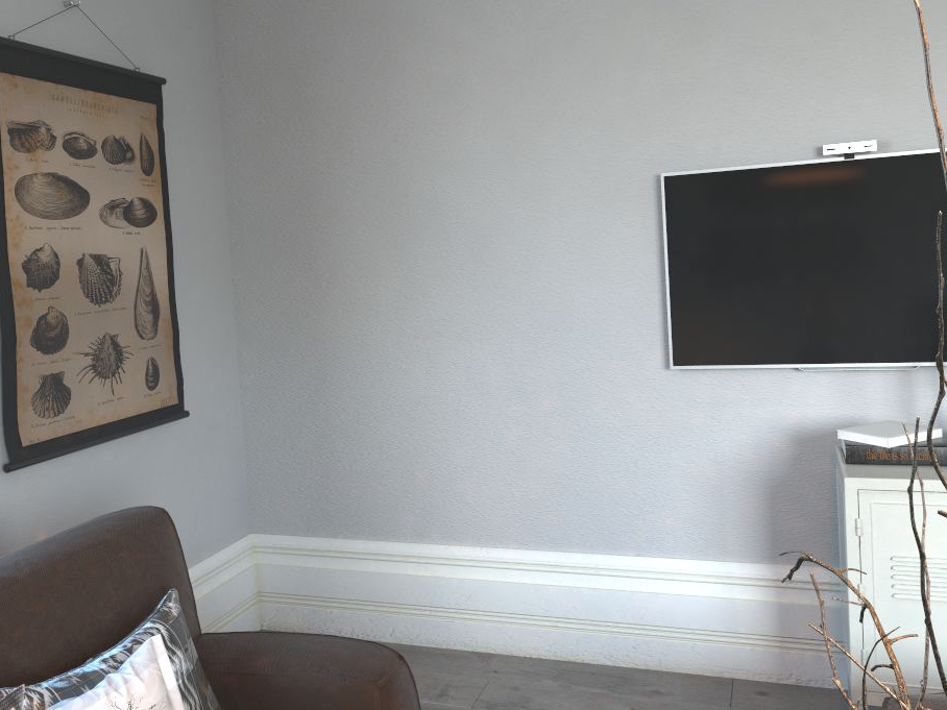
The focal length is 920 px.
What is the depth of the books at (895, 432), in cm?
245.5
